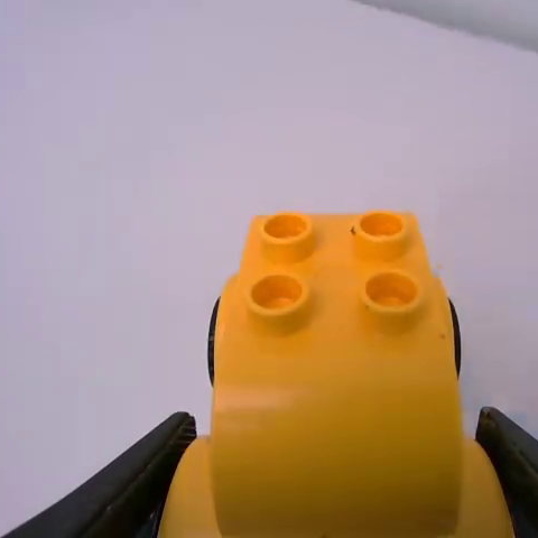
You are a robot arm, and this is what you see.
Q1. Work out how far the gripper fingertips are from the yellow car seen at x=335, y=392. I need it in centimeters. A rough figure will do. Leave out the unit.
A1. 4

